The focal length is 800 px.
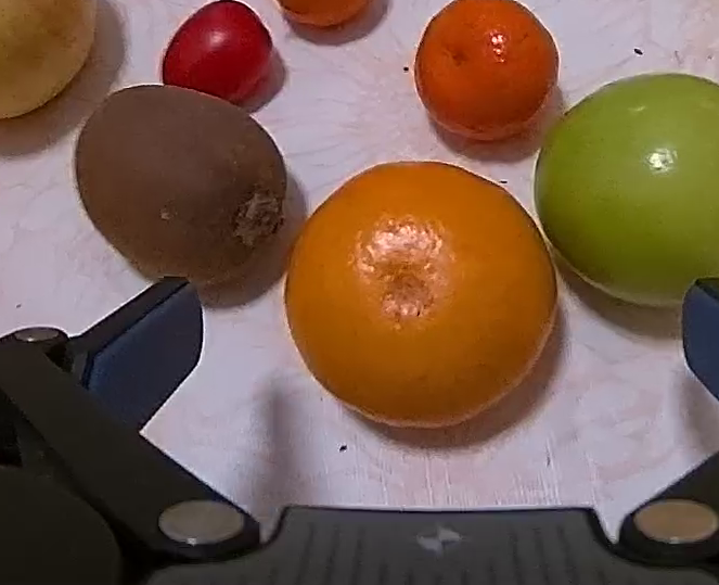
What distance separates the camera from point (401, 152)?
22.3 cm

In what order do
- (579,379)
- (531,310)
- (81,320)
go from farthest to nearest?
(81,320) → (579,379) → (531,310)

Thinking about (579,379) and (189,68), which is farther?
(189,68)

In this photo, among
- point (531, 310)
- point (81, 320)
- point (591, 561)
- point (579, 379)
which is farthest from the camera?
point (81, 320)

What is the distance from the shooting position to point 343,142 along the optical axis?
228 mm

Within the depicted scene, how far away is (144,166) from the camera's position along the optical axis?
19.5cm

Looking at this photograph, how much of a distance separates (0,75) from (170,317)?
135 mm

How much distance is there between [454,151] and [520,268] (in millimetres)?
67

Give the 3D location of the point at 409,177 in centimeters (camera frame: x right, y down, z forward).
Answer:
(1.1, -2.4, 17.0)

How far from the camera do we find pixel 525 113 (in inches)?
7.87

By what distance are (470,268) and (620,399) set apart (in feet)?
0.189

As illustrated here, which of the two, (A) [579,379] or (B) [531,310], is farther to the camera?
(A) [579,379]

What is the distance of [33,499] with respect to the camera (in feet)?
0.211

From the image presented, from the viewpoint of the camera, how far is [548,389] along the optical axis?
19.2cm

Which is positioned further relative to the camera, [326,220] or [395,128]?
[395,128]

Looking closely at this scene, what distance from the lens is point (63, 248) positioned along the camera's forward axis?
231 mm

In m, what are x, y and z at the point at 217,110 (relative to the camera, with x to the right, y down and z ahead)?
(-0.037, -0.045, 0.201)

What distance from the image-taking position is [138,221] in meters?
0.195

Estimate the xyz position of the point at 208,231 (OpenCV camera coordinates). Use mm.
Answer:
(-36, -14, 192)

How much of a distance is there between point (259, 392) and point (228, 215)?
1.81 inches

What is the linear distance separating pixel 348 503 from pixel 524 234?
0.076 metres

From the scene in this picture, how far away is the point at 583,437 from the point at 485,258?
0.056 m

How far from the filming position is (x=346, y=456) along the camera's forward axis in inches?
7.67
